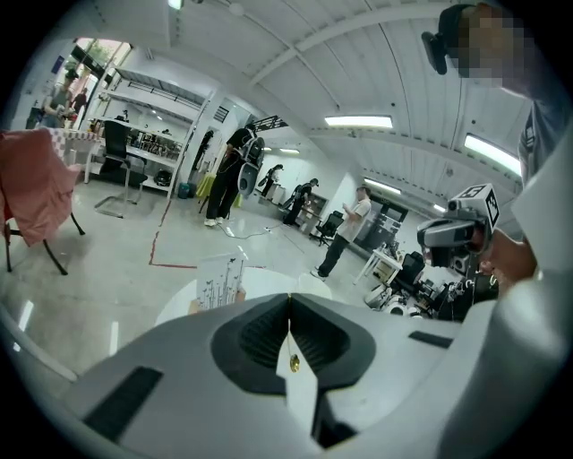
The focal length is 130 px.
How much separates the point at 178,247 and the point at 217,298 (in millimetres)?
1349

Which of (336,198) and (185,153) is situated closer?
(185,153)

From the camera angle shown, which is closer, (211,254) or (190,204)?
(211,254)

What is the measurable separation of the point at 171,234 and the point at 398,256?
4.229 m

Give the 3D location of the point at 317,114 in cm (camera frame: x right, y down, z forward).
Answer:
(67.1, -252.8, 242.2)

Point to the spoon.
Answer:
[294,363]

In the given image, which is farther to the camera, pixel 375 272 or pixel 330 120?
pixel 375 272

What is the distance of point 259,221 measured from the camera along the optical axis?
3.149m

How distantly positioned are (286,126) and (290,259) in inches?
182.73

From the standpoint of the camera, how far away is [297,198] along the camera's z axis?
370.3 cm

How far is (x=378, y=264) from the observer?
3.737 m

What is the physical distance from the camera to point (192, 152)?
2.117 meters

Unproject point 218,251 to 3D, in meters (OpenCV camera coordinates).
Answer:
(-0.784, 0.265, 1.445)

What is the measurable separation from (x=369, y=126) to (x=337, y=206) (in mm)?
2528

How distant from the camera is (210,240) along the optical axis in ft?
5.069

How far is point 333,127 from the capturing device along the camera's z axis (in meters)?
2.683

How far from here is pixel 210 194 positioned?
1.729 metres

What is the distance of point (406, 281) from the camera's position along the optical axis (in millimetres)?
2212
